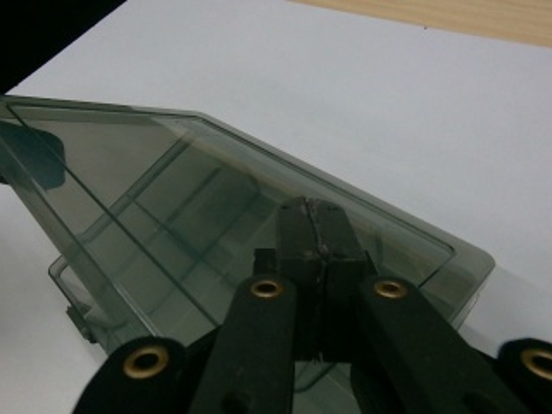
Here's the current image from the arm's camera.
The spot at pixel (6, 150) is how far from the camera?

Roughly 16 centimeters from the viewpoint.

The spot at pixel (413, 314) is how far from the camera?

Roughly 6 centimeters from the viewpoint.

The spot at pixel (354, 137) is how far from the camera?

Roughly 27 centimeters from the viewpoint.

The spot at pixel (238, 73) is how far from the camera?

Roughly 35 centimeters from the viewpoint.

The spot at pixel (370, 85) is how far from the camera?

Roughly 29 centimeters from the viewpoint.

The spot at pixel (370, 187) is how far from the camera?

Roughly 24 centimeters from the viewpoint.

